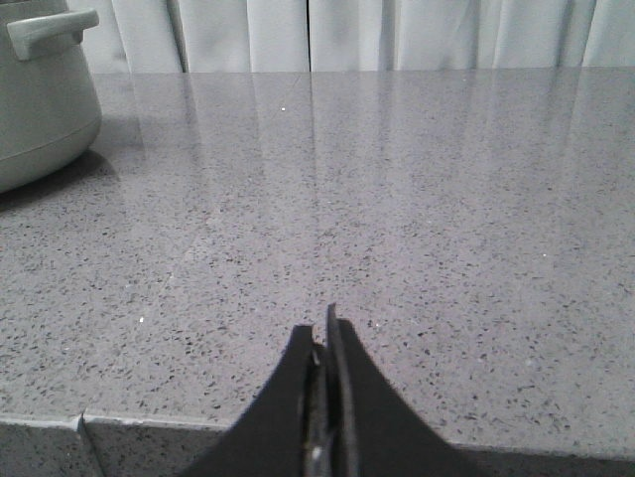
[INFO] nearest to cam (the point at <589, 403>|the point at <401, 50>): the point at <589, 403>
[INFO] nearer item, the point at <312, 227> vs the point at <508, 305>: the point at <508, 305>
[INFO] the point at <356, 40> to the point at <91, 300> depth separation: 46.3 centimetres
